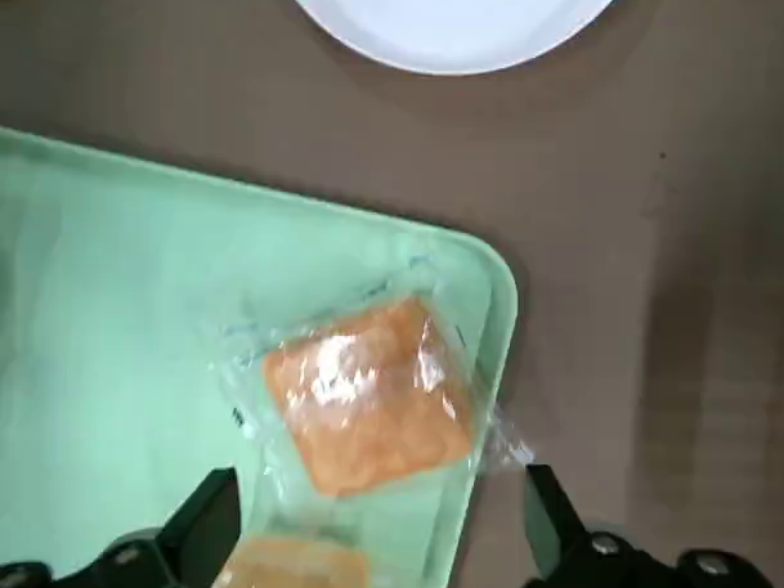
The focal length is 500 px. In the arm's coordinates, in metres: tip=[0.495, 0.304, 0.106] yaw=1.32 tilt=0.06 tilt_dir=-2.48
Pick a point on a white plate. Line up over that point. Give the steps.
White plate: at (451, 18)
Spot straight below the gripper: (402, 408)
Offset right in the picture ~ 0.022 m
Offset up in the picture ~ 0.179 m
Picture right, in the arm's axes = (cos(yaw), sin(yaw)) = (cos(1.32), sin(1.32)) = (0.248, 0.969)
Picture up, in the arm's axes = (-sin(yaw), cos(yaw)) = (-0.969, 0.248)
Move = offset right * picture right + offset up * picture up = 0.022 * (0.248, 0.969) + 0.179 * (-0.969, 0.248) = (-0.168, 0.066) m
New position = tip + move = (0.495, 0.304) + (-0.168, 0.066) = (0.327, 0.370) m
Length of the move = sqrt((-0.168)**2 + 0.066**2) = 0.180 m
Lined up already (within 0.02 m)? 0.180 >= 0.02, so no
